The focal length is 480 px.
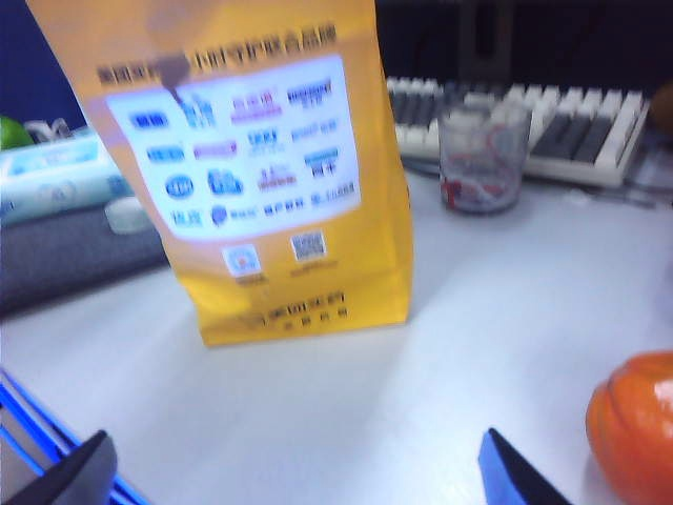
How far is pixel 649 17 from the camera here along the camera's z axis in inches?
19.46

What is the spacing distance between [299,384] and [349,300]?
65 millimetres

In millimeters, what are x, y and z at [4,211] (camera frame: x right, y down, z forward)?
(-347, -40, 493)

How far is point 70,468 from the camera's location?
8.1cm

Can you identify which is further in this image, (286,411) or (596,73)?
(596,73)

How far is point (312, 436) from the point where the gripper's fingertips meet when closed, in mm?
204

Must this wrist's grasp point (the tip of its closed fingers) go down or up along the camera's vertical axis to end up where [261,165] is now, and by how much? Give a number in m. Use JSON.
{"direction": "up", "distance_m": 0.081}

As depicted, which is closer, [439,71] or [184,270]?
[184,270]

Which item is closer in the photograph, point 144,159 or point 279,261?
point 144,159

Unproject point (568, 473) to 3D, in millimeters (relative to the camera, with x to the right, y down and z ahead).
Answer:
(117, 116, 249)

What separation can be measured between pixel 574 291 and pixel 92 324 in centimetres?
38.2

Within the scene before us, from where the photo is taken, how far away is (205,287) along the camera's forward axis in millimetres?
313

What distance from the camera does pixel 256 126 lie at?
0.236 metres

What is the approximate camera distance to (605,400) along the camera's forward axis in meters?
0.223

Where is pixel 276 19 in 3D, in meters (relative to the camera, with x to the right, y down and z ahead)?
(-0.029, -0.102, 0.212)

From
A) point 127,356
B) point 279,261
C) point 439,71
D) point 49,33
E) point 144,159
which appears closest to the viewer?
point 49,33

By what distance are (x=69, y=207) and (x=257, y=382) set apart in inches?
12.89

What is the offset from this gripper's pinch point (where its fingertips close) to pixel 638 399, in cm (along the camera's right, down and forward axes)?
(13.6, 2.6, 11.0)

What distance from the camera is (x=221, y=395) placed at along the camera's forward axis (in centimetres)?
32.0

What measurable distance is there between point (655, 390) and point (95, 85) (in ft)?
0.943

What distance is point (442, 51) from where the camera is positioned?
645 mm

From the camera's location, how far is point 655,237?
398 mm

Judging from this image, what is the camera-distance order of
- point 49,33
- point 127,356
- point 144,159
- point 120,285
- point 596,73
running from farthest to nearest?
point 596,73 > point 120,285 > point 127,356 > point 144,159 > point 49,33

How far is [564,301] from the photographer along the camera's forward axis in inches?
13.81

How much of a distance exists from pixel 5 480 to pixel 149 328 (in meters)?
0.133

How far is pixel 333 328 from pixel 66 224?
12.80 inches

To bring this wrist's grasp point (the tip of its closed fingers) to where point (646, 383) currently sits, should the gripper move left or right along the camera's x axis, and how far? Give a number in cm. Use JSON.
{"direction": "right", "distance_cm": 14.1}
